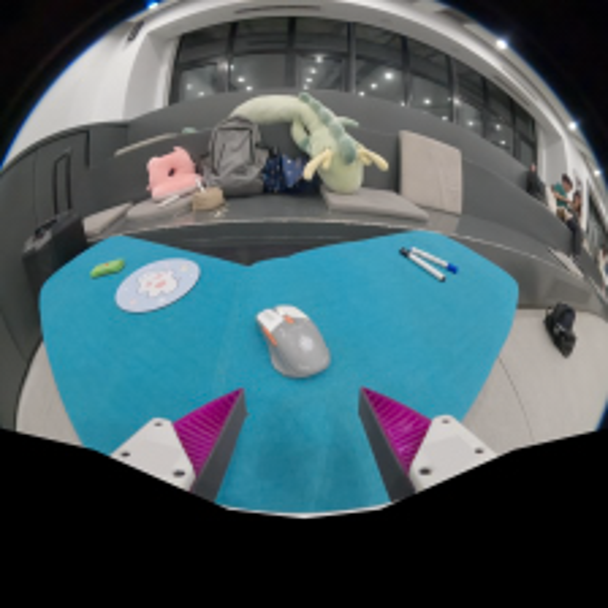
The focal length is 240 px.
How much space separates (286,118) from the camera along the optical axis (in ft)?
3.157

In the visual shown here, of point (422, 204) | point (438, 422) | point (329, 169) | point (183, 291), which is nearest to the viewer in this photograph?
point (438, 422)

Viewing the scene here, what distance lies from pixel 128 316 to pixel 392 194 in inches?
52.60

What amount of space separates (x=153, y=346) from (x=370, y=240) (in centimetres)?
60.0

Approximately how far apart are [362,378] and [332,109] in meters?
1.789

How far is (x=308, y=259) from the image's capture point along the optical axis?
523 mm

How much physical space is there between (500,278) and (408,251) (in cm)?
35.4

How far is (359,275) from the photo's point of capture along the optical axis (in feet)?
1.558

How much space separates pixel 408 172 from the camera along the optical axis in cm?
110.5

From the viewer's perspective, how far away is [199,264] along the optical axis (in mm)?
500

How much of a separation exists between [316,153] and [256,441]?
1.016 m

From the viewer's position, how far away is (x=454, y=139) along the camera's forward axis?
1.316 metres

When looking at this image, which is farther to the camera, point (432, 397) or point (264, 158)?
point (264, 158)

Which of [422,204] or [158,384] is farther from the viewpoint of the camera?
[422,204]

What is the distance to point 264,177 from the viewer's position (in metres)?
1.048

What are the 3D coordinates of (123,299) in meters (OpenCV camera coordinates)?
(-0.361, -0.007, 0.372)

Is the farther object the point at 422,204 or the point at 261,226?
the point at 422,204

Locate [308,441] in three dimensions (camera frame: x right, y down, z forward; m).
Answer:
(0.004, 0.137, 0.209)

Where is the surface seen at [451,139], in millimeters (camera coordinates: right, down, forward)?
(1248, -1381, 1320)

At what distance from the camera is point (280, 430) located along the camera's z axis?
0.711ft

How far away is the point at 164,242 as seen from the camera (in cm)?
75.9

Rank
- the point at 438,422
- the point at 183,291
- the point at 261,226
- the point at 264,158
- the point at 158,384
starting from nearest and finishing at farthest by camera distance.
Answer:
the point at 438,422
the point at 158,384
the point at 183,291
the point at 261,226
the point at 264,158

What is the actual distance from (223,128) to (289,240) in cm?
73.1
